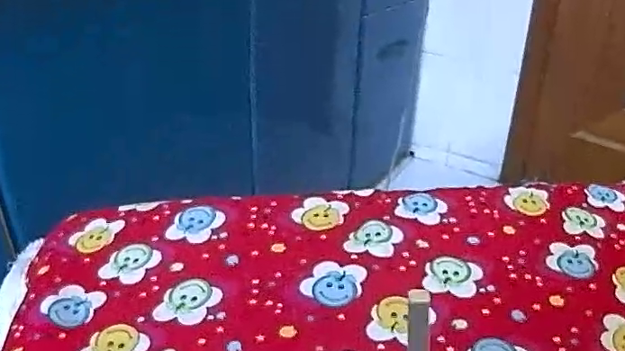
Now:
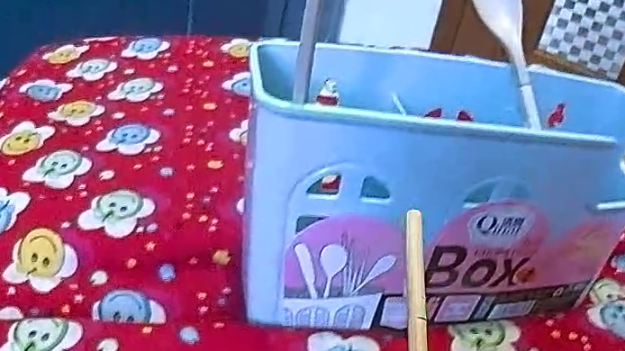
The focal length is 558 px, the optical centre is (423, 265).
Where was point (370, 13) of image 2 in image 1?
[449, 80]
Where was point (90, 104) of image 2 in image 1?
[130, 325]
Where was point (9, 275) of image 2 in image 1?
out of view
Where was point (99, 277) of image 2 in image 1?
out of view
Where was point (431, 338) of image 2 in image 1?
out of view
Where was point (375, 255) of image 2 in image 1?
out of view
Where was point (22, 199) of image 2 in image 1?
out of view
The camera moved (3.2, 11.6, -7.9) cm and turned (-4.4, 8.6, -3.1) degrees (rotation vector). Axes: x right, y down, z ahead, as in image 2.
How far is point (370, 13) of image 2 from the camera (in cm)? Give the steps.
Same point in image 1: (449, 80)
Lens distortion: too large to triangulate
Estimated depth ≈ 156.3 cm
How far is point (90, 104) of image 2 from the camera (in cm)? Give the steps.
Same point in image 1: (130, 325)
Lens distortion: too large to triangulate
Estimated depth ≈ 33.0 cm
